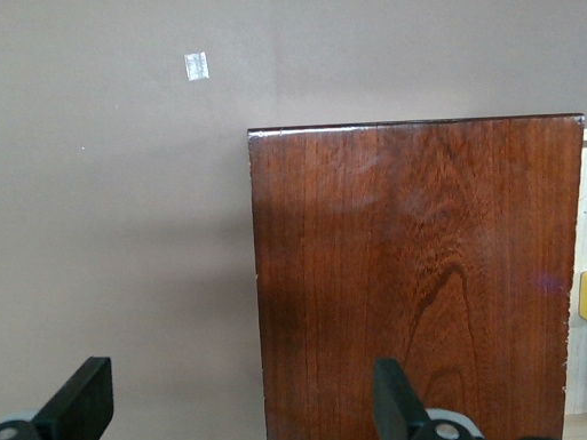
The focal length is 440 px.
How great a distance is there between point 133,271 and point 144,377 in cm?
14.6

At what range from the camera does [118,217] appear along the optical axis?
53.3 centimetres

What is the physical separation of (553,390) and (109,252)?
1.592ft

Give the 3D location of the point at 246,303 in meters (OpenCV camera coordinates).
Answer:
(-0.061, 0.107, 0.569)

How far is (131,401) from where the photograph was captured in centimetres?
58.2

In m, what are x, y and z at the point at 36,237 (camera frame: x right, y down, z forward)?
(-0.317, 0.021, 0.528)

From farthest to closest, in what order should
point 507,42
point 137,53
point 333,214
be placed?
point 507,42 → point 137,53 → point 333,214

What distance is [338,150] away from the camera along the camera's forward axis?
1.089ft

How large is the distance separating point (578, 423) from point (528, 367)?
17.6 cm

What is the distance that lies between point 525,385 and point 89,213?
0.490 meters

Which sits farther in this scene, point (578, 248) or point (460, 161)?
point (578, 248)

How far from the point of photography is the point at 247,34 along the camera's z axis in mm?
505

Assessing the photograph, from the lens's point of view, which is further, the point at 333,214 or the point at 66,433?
the point at 333,214

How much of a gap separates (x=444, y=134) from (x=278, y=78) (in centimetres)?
24.7

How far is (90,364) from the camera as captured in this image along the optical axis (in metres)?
0.143

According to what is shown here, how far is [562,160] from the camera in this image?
34.9 centimetres

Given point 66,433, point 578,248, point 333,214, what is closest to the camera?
point 66,433

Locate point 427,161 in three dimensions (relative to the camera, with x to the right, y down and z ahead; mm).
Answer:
(101, -44, 340)

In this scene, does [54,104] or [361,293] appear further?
[54,104]

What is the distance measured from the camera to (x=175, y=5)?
49.1 centimetres

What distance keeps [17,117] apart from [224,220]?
0.892 feet

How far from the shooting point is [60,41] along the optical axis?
19.16 inches

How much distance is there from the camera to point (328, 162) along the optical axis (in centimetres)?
33.3
